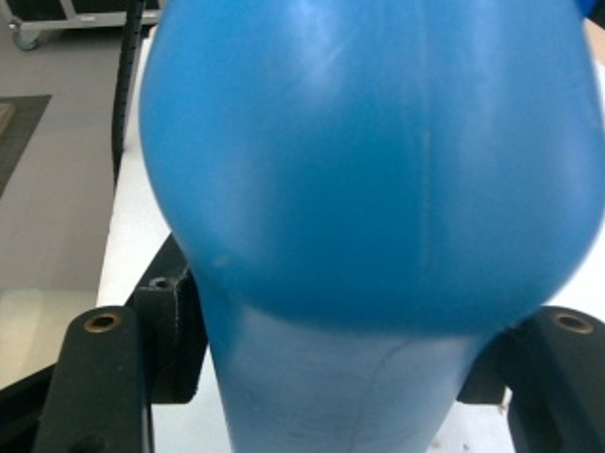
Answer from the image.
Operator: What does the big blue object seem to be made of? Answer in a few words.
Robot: Smooth plastic
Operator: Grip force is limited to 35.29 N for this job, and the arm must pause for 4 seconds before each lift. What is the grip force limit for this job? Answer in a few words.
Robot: 35.29 N
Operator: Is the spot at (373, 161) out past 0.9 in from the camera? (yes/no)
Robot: yes
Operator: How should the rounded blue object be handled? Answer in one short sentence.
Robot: Hold it firmly around its narrower part, without squeezing too hard, so it doesn't slip.
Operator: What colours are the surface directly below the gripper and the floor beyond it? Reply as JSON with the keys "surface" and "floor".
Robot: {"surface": "white", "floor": "grey"}
